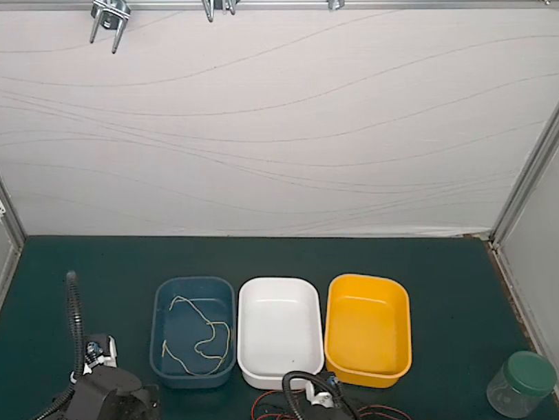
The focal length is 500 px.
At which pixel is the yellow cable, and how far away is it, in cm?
(211, 323), 106.6 cm
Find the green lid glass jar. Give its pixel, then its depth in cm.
(512, 392), 88.2 cm
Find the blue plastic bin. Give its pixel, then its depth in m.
(192, 327), 1.066 m
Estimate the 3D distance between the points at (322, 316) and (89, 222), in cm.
61.9
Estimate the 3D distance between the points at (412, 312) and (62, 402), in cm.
71.8
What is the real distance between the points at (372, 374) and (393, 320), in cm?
18.7
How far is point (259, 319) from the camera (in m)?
1.082
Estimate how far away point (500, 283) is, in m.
1.166
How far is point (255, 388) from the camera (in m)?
0.975
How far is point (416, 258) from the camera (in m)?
1.204
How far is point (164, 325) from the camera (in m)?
1.062
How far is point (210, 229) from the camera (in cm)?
126.4
